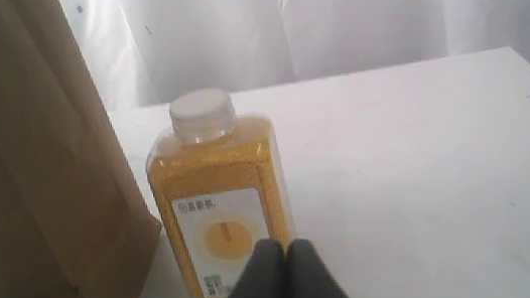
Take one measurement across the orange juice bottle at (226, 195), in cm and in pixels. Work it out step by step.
Physical size ≈ 8.6 cm
Endpoints: (163, 217), (282, 176)
Size in pixels = √((282 − 163)² + (217 − 176)²) = 126 px
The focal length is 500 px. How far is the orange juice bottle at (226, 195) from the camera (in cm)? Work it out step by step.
Distance = focal length × physical size / size in pixels = 500 × 8.6 / 126 = 34.1 cm
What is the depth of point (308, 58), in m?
0.840
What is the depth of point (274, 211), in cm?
34.1
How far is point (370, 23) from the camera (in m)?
0.808
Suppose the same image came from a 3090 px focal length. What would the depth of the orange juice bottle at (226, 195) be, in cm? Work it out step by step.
Distance = focal length × physical size / size in pixels = 3090 × 8.6 / 126 = 210.9 cm
